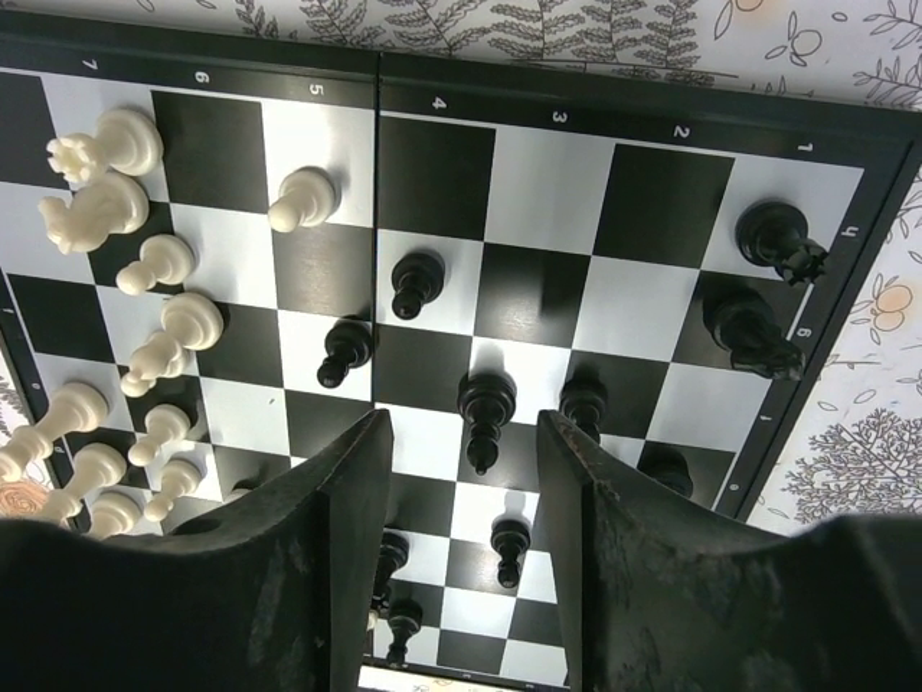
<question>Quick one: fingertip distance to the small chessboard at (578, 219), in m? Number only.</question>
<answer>0.066</answer>
